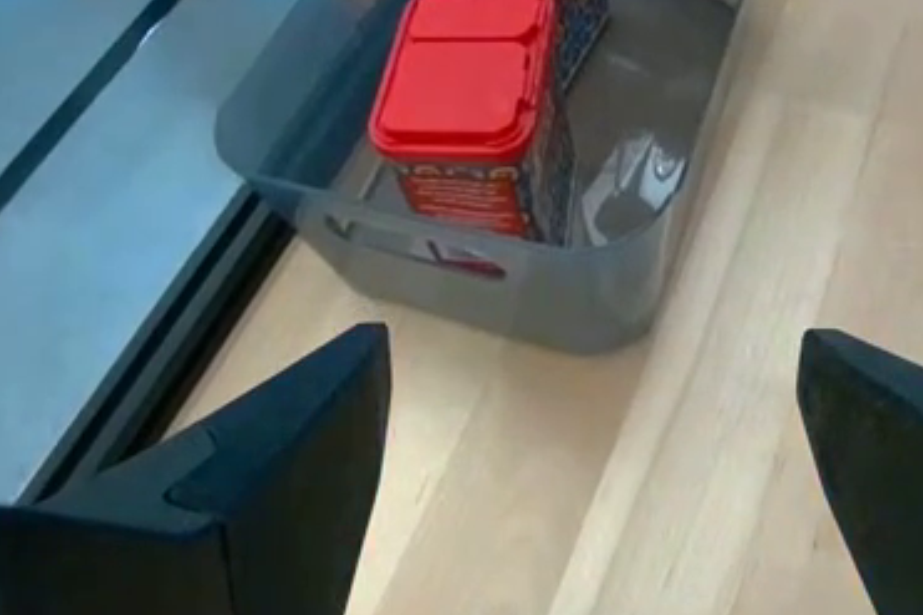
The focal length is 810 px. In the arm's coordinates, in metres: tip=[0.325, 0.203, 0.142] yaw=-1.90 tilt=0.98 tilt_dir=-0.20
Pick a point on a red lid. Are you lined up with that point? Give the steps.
Red lid: pixel (463, 83)
Where the gripper would land if lowered straight down: (639, 595)
Offset right in the image ≈ -0.033 m
Offset up in the image ≈ 0.120 m
Image right, in the arm's axes = (cos(yaw), sin(yaw)) = (cos(-1.90), sin(-1.90)) = (-0.323, -0.946)
Image up, in the arm's axes = (-sin(yaw), cos(yaw)) = (0.946, -0.323)
Move = offset right * image right + offset up * image up = -0.033 * (-0.323, -0.946) + 0.120 * (0.946, -0.323) = (0.124, -0.008) m
New position = tip + move = (0.325, 0.203) + (0.124, -0.008) = (0.449, 0.195) m
Distance to move = sqrt(0.124^2 + (-0.008)^2) = 0.124 m
Lined up (within 0.02 m)? 0.124 >= 0.02, so no
